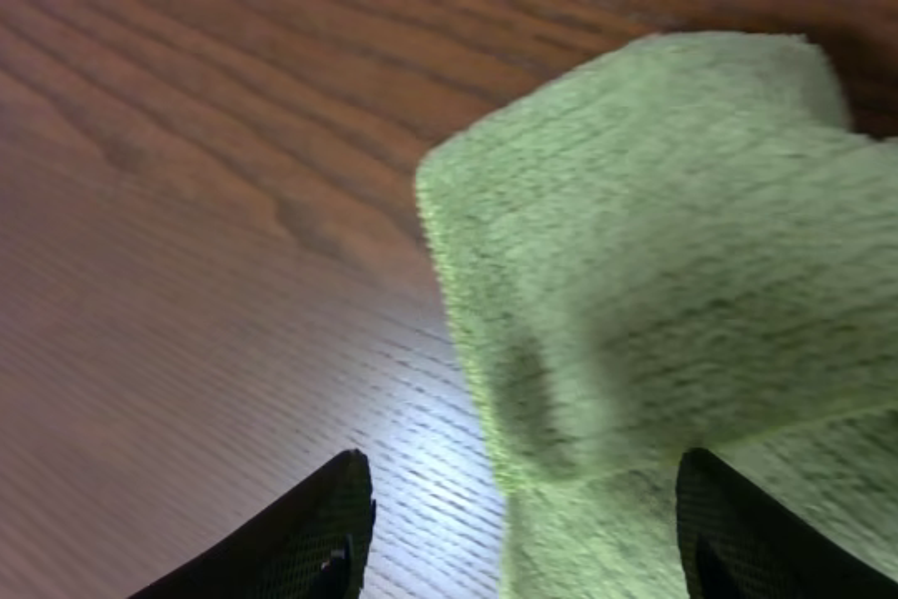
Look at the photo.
the cloth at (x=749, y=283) camera range:
9.3 cm
sideways move to the cloth:
right 4.0 cm
the cloth height off gripper centerline, wrist view:
up 3.4 cm
